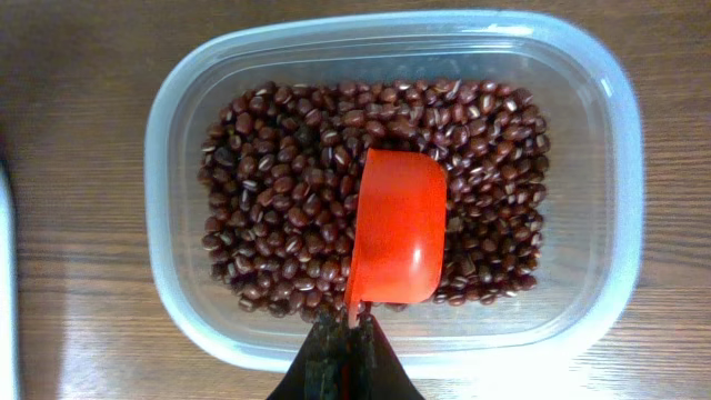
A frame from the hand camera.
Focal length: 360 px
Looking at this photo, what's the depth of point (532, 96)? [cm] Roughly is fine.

Approximately 14 cm.

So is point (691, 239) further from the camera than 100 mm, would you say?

yes

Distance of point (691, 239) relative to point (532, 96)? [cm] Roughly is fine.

Roughly 12 cm in a straight line.

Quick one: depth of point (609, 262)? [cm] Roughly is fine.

I'd say 11 cm.

